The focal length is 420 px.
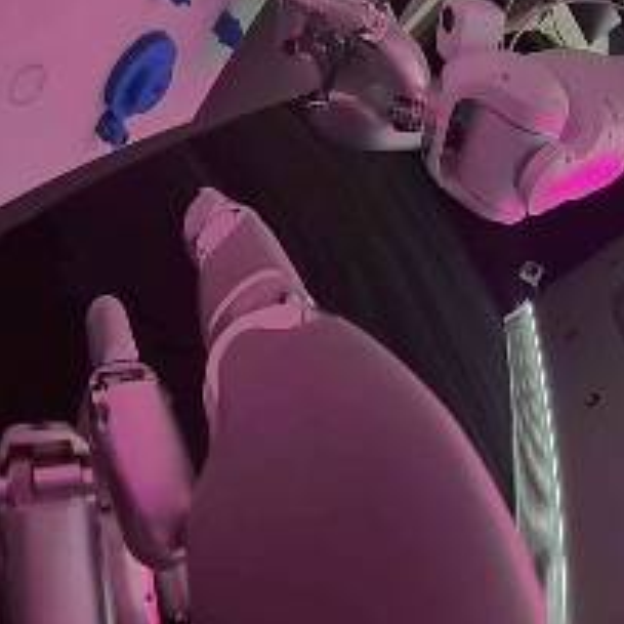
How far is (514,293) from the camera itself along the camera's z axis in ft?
8.96

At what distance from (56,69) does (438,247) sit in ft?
6.93

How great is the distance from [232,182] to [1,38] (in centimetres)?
88.2

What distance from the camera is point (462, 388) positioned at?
173.4cm

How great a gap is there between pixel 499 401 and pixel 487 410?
0.26 metres

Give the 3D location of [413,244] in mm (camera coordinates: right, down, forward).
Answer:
(459, -247, 1875)

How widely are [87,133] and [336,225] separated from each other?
1125mm

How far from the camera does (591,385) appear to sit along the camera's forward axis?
73.17 inches

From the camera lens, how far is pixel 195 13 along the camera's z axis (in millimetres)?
278

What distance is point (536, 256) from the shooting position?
104.40 inches

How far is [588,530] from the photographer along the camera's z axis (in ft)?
4.53

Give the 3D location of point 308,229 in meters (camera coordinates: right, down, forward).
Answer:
(-0.007, -0.195, 1.220)

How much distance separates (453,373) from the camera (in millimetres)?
1711

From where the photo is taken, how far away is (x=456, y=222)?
8.810 feet

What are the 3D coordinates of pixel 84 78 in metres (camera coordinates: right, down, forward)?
(-0.137, -0.124, 0.224)

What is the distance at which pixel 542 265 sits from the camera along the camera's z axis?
104.44 inches

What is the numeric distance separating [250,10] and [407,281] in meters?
1.39
